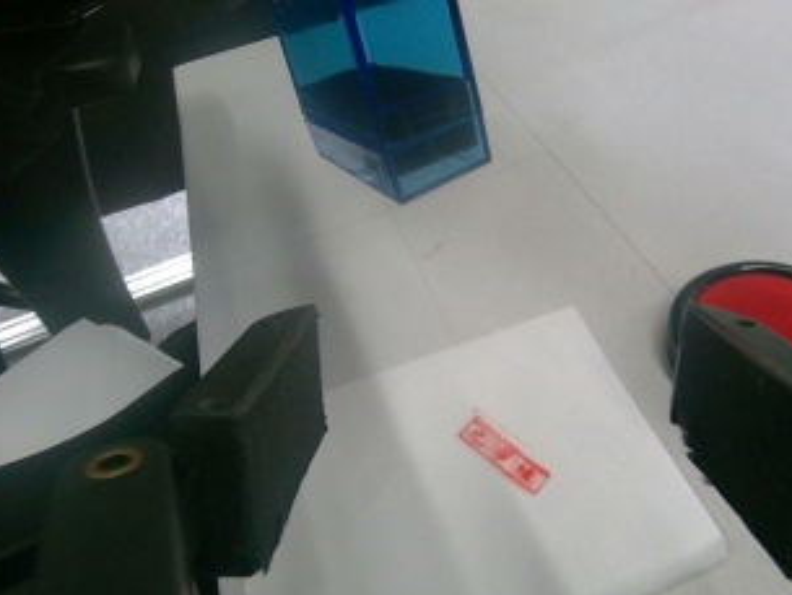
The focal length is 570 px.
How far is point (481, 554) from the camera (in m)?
0.181
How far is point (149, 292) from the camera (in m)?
1.277
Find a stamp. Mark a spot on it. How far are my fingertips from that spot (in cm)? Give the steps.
Where the fingertips would meet: pixel (493, 343), depth: about 11.2 cm
Stamp: pixel (481, 435), depth: about 20.8 cm
Ahead = object depth - fingertip depth = 20.8 - 11.2 = 9.6 cm
Right of the fingertips: about 0.3 cm
Down from the fingertips: about 3.9 cm
Total distance = sqrt(ahead^2 + right^2 + down^2) = sqrt(9.6^2 + 0.3^2 + 3.9^2) = 10.4 cm
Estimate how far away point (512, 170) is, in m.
0.301
